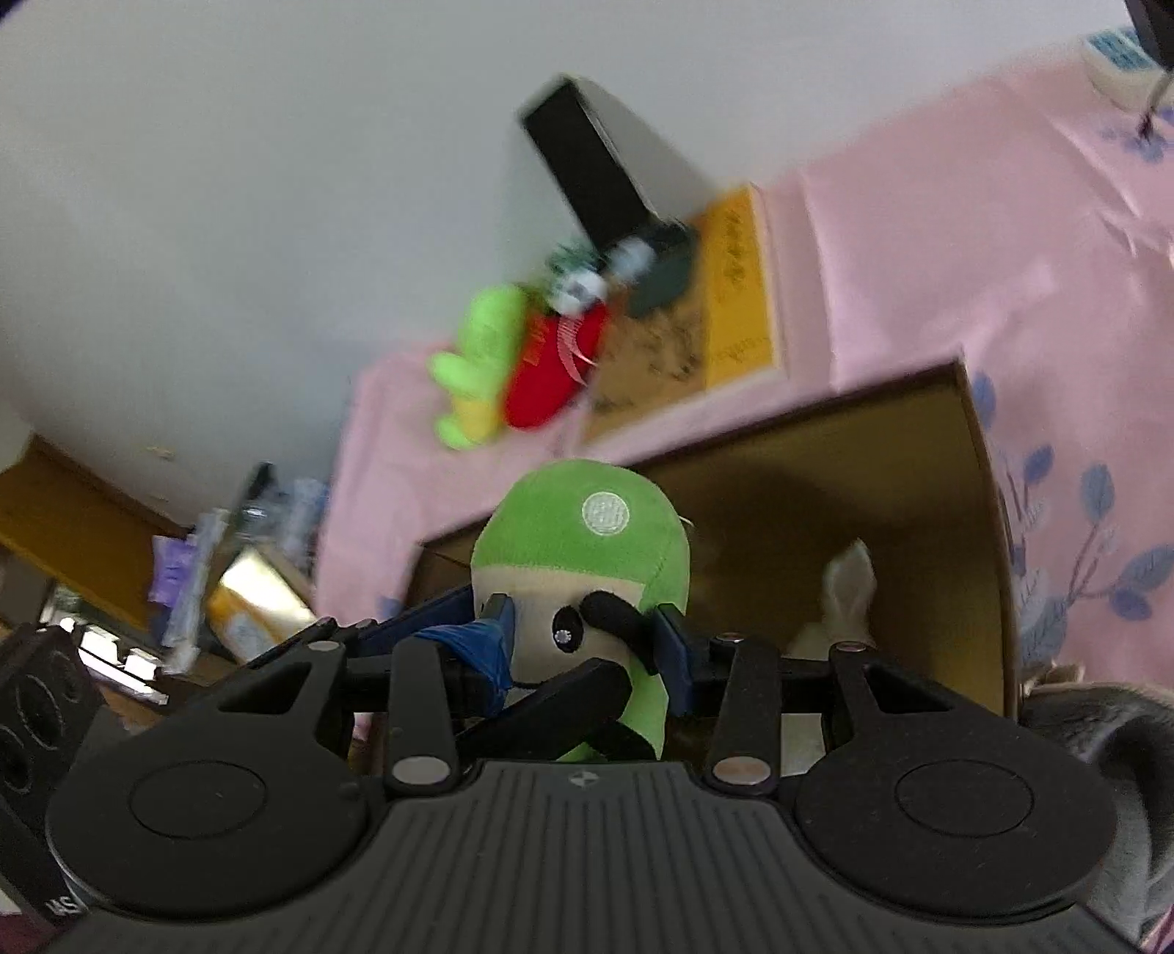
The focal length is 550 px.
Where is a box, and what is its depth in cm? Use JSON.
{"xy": [886, 465], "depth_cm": 18.1}
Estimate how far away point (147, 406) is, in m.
0.966
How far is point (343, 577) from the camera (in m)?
0.633
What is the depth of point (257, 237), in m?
0.567
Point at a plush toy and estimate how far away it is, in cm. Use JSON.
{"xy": [475, 376], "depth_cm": 52.4}
